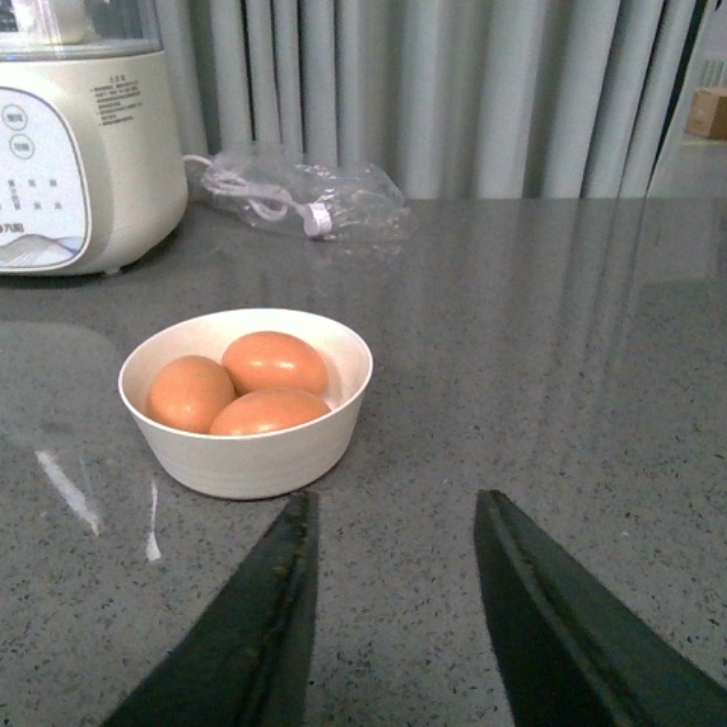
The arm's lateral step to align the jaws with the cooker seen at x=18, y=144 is 9 inches to the left.
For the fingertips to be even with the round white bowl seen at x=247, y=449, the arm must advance 5 inches.
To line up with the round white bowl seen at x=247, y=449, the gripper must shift left.
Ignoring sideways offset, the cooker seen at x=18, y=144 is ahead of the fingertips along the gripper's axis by 14 inches.
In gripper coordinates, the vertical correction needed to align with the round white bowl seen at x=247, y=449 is 3 inches down.
